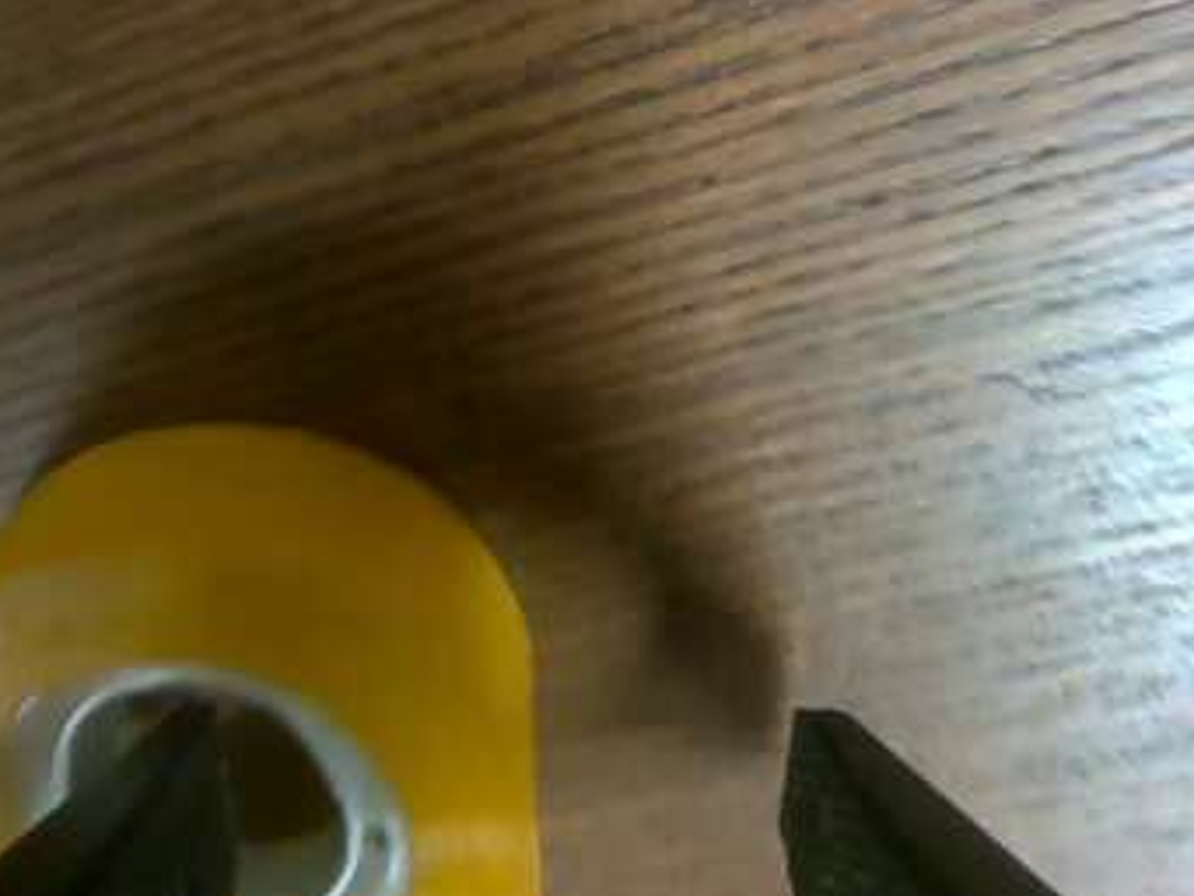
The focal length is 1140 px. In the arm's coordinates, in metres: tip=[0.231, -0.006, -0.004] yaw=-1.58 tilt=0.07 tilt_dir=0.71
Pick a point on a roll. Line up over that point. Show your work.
Roll: pixel (246, 680)
Going straight down, the gripper lands at: (512, 759)
Offset right in the image ≈ -0.018 m
Offset up in the image ≈ 0.016 m
Image right, in the arm's axes = (cos(yaw), sin(yaw)) = (cos(-1.58), sin(-1.58)) = (-0.009, -1.000)
Image up, in the arm's axes = (-sin(yaw), cos(yaw)) = (1.000, -0.009)
Move = offset right · image right + offset up · image up = -0.018 · (-0.009, -1.000) + 0.016 · (1.000, -0.009) = (0.016, 0.018) m
Goal = tip + move = (0.231, -0.006) + (0.016, 0.018) = (0.247, 0.012) m
Length of the move = √(0.016² + 0.018²) = 0.024 m
Lined up already (within 0.02 m)? 0.024 ≥ 0.02, so no
